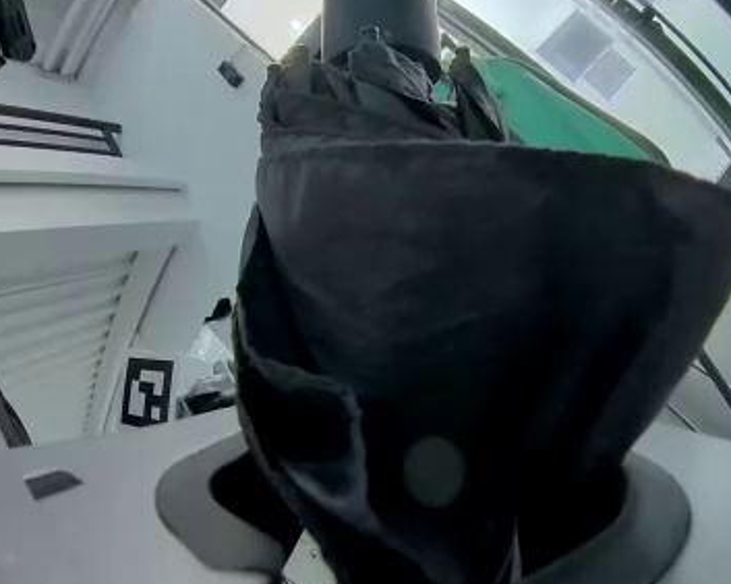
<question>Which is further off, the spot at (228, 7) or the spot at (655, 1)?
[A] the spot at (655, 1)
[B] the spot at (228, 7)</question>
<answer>[B]</answer>
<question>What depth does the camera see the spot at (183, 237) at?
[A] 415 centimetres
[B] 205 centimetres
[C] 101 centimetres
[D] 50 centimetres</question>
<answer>[B]</answer>
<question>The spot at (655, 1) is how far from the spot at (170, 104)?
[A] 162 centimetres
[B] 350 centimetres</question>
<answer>[B]</answer>
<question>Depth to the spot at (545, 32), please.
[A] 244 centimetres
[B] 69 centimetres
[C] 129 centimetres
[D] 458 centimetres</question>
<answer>[C]</answer>
